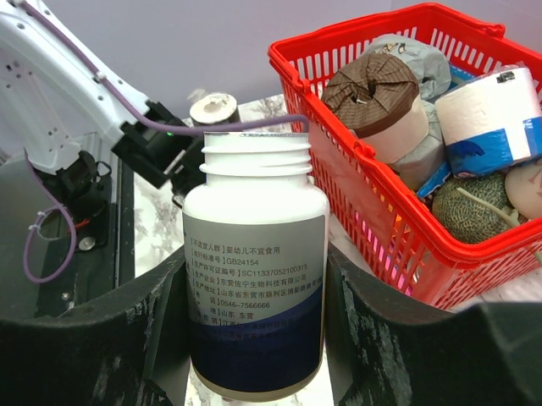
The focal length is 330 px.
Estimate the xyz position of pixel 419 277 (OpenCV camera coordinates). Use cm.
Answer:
(15.4, 7.7, 34.7)

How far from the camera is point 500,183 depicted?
440 millimetres

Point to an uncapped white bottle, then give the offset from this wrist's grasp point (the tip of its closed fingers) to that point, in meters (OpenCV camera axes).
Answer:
(255, 223), offset (0.001, -0.014, -0.057)

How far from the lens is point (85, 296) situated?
0.54 metres

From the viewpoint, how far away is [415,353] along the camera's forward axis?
0.163 ft

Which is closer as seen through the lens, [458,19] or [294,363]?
[294,363]

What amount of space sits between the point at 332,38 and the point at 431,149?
0.829ft

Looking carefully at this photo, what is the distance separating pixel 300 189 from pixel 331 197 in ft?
1.51

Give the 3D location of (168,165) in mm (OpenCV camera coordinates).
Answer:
(-126, -48, 400)

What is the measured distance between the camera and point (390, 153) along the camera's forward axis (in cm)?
44.9

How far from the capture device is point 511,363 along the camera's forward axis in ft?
0.11

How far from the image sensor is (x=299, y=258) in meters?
0.10

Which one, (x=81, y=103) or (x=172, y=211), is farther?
(x=172, y=211)

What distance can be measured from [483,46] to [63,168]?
0.69m

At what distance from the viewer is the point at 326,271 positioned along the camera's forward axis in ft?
0.40

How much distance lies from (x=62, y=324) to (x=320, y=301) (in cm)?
7.9

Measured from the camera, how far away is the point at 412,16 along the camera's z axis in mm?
574

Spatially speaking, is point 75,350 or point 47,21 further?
point 47,21
